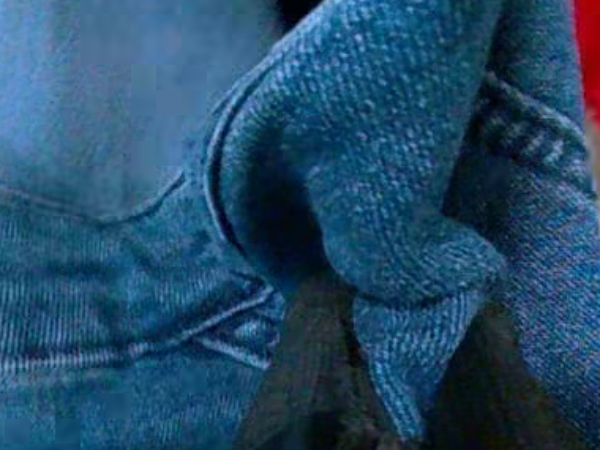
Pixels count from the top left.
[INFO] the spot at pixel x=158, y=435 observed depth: 10.1cm.
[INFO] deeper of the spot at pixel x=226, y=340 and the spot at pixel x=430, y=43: The spot at pixel x=226, y=340.
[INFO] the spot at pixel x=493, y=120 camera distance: 9.8cm.
